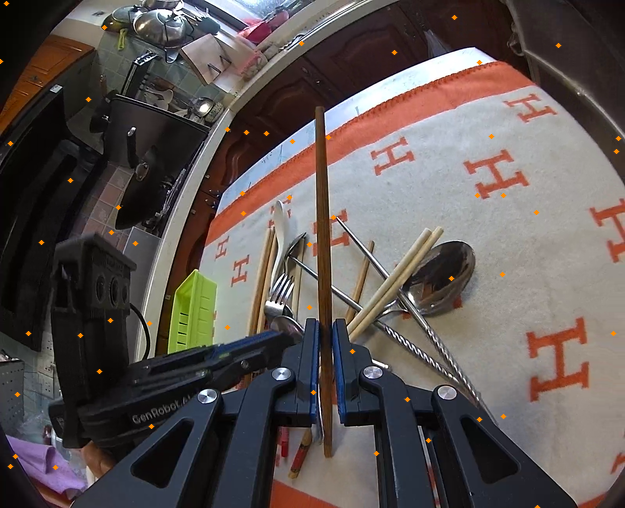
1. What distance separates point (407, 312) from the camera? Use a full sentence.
Looking through the camera, point (407, 312) is about 16.6 cm away.
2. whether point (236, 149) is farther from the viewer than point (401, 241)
Yes
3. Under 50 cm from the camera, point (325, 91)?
No
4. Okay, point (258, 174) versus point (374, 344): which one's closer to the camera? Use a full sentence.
Of point (258, 174) and point (374, 344), the lower depth value goes to point (374, 344).
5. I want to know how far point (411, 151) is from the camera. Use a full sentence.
From the viewpoint of this photo, point (411, 151) is 21.3 cm away.
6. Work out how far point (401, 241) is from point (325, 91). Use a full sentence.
Point (401, 241) and point (325, 91) are 75.9 cm apart.
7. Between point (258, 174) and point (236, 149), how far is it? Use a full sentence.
Measured in 3D, the distance from point (236, 149) to point (258, 174) is 39.1 cm.
